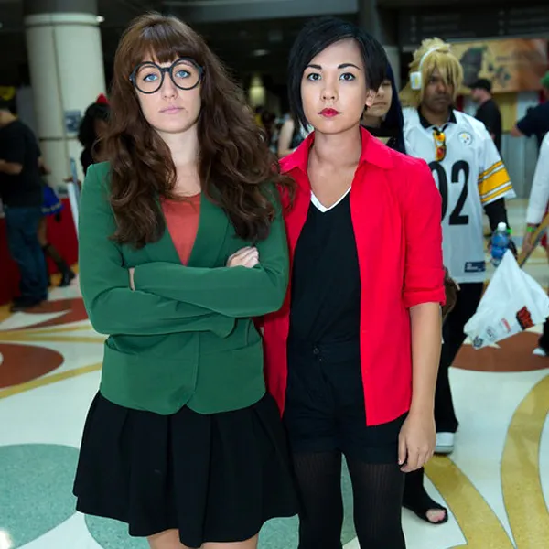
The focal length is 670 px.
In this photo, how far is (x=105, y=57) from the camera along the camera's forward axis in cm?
1673

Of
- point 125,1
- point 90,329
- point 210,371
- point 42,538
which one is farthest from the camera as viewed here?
point 125,1

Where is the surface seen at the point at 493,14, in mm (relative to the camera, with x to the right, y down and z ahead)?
(3490, -4146, 10688)

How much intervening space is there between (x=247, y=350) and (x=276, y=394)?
18 cm

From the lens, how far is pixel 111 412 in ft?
4.79

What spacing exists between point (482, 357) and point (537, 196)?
3.69ft

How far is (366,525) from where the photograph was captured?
1.58 meters

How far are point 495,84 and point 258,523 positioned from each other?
11.4 metres

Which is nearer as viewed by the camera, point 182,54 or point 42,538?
point 182,54

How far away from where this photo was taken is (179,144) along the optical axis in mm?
1494

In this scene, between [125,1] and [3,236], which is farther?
[125,1]

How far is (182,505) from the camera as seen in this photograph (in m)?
1.43

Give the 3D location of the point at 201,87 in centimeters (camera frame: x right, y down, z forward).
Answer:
(-16, -42, 150)

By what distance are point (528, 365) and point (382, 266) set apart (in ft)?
9.53

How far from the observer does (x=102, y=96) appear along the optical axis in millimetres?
4430

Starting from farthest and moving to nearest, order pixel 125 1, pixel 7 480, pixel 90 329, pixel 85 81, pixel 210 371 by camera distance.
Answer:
pixel 125 1 → pixel 85 81 → pixel 90 329 → pixel 7 480 → pixel 210 371

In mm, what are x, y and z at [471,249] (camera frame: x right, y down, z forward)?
(830, -106, 2824)

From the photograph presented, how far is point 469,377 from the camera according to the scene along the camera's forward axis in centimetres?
386

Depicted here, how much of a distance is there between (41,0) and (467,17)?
6.52m

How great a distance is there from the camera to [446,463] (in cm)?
286

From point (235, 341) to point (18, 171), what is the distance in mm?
4845

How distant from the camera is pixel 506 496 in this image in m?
2.57
